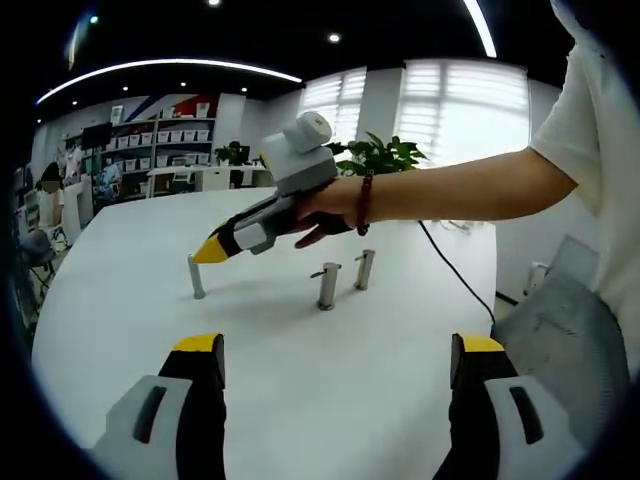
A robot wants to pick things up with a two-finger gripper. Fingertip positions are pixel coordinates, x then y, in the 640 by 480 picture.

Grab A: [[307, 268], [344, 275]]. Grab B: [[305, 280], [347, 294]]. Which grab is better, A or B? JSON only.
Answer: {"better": "B", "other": "misses"}

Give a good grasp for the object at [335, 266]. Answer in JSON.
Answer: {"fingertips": [[303, 282], [355, 286]]}

